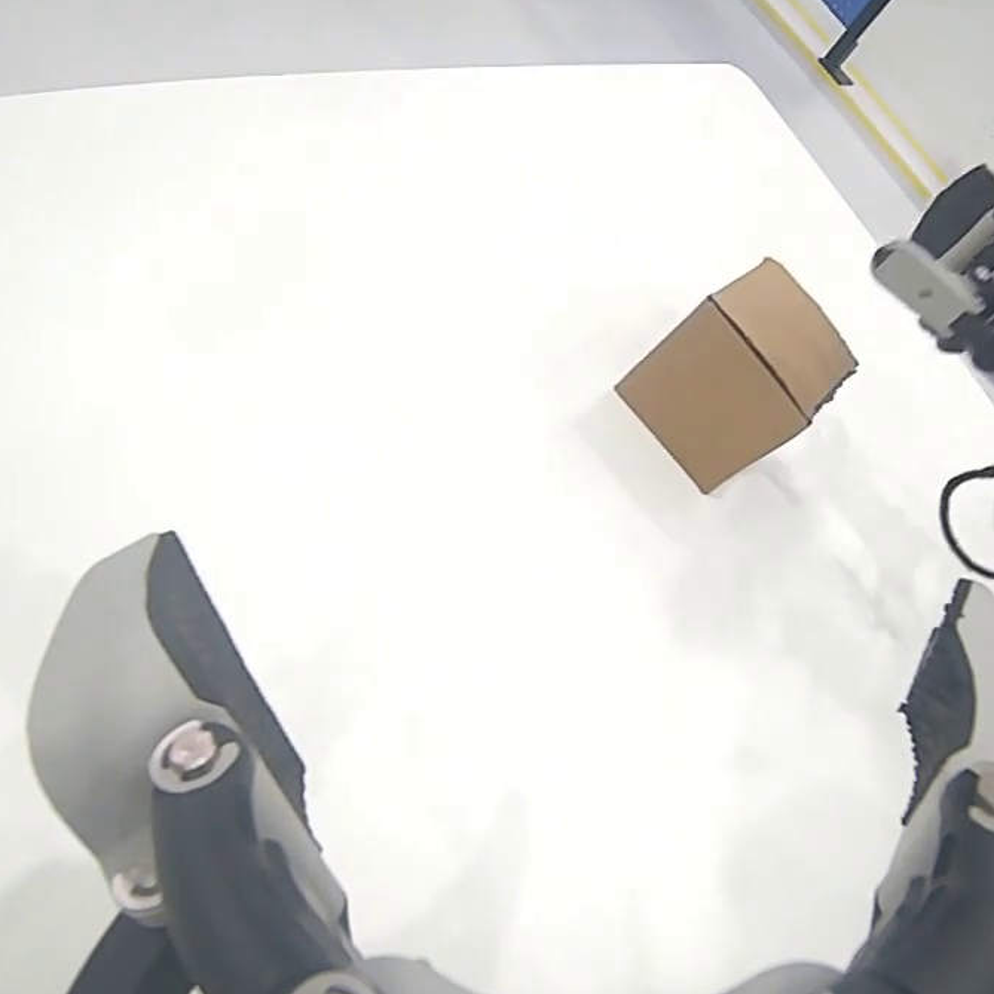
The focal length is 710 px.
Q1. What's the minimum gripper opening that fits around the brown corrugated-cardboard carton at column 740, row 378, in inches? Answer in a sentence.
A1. The real width of the brown corrugated-cardboard carton at column 740, row 378 is roughly 4.5 in.

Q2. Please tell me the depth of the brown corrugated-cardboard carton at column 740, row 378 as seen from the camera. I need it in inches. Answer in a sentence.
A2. The photo places the brown corrugated-cardboard carton at column 740, row 378 at a depth of 14.3 in.

